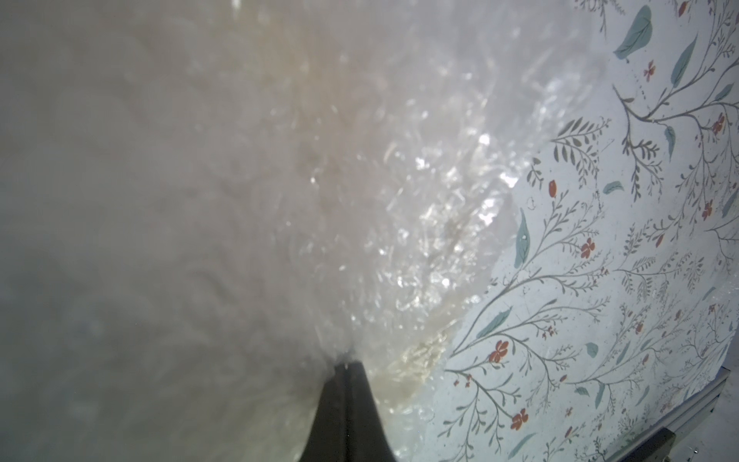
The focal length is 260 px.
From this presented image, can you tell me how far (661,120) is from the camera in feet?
0.512

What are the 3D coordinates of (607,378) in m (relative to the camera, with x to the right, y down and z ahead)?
(0.212, 0.118, 0.218)

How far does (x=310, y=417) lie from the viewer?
10.6cm

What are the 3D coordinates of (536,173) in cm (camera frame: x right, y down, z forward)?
(9.0, -2.6, 13.0)

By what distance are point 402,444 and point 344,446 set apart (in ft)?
0.342

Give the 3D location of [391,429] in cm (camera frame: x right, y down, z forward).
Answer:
(1.7, 9.5, 13.1)

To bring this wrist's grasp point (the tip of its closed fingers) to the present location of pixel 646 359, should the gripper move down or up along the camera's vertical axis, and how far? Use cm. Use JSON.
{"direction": "down", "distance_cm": 6.2}

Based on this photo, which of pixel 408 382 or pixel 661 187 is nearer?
pixel 408 382

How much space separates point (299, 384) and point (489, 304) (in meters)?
0.104

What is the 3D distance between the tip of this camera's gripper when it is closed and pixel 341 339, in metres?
0.013

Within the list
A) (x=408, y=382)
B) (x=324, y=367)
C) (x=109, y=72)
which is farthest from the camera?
(x=408, y=382)

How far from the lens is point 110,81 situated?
6.1cm

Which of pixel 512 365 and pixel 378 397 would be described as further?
pixel 512 365

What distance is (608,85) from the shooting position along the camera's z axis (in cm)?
13.3

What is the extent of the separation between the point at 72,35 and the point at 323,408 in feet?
0.340

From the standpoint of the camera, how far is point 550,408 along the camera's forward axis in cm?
19.4

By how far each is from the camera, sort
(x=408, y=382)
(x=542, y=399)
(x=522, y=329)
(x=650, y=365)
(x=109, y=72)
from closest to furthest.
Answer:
(x=109, y=72), (x=408, y=382), (x=522, y=329), (x=542, y=399), (x=650, y=365)

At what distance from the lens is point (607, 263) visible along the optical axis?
17.4cm

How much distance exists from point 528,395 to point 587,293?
0.077m

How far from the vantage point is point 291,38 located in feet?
0.223

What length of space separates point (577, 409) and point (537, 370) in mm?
84

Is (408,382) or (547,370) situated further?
(547,370)

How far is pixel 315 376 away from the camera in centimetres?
10.0

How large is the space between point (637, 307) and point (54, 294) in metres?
0.336

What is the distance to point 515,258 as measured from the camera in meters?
0.139

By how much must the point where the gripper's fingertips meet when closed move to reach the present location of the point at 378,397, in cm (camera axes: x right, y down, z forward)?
(1.0, 2.3, 2.5)

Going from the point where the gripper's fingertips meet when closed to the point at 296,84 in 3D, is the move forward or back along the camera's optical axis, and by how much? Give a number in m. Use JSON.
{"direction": "back", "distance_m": 0.026}
